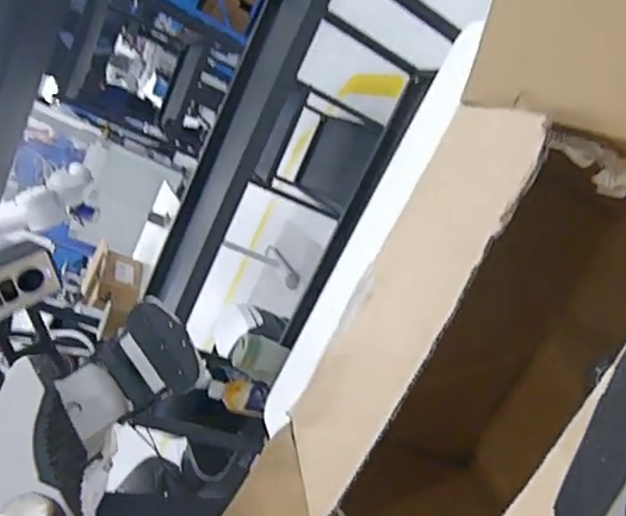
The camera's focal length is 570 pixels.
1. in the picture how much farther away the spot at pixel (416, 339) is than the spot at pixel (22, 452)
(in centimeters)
19.0 cm
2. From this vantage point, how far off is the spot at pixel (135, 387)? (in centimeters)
36.0 cm
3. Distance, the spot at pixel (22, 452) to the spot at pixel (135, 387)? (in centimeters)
28.6 cm
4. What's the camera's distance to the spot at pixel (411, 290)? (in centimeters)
29.8 cm
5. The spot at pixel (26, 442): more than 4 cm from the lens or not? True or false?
true
